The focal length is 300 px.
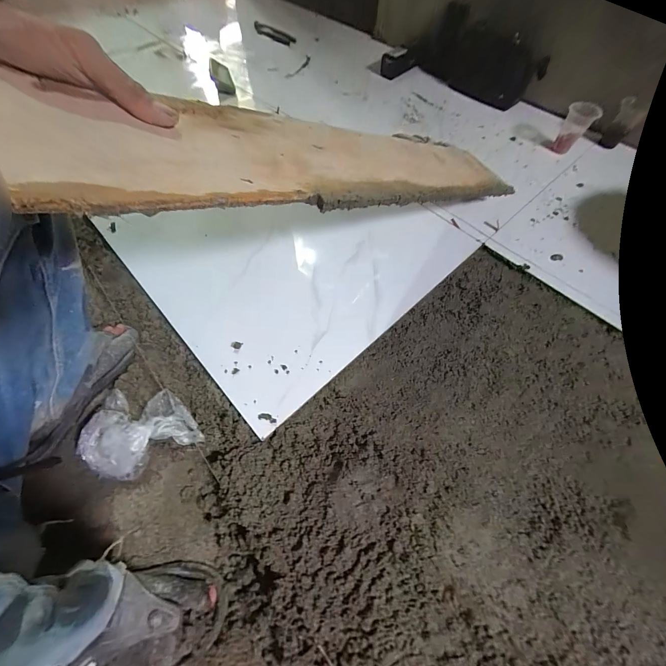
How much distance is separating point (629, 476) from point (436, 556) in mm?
313

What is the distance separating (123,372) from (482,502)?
2.050ft

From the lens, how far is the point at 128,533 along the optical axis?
0.429 m

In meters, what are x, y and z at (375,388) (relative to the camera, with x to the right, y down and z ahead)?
(0.072, 0.095, 0.507)

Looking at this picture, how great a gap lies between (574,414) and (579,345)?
13.4cm

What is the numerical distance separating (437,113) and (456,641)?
1093 millimetres

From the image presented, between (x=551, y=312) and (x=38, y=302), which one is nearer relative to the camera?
(x=38, y=302)

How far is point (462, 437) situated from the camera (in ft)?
1.544

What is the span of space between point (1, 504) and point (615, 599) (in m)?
0.746

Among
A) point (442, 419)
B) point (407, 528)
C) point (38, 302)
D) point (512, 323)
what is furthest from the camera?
point (512, 323)

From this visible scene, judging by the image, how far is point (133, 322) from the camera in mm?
570

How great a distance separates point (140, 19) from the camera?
1.366 metres

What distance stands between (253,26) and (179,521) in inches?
70.19

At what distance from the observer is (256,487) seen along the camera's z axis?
0.437 meters

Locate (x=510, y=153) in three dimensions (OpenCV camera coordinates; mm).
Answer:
(454, -458, 766)

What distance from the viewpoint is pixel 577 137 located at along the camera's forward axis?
28.96 inches

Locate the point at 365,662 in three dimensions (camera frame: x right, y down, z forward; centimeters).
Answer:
(3.8, 38.5, 35.0)

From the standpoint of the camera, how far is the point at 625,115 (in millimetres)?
710

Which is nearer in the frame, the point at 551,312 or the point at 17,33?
the point at 17,33

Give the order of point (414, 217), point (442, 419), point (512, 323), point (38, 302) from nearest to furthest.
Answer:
point (38, 302)
point (442, 419)
point (512, 323)
point (414, 217)

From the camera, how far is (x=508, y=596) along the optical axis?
0.382 m

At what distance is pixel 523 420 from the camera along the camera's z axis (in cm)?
48.3

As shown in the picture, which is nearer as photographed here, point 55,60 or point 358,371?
point 55,60
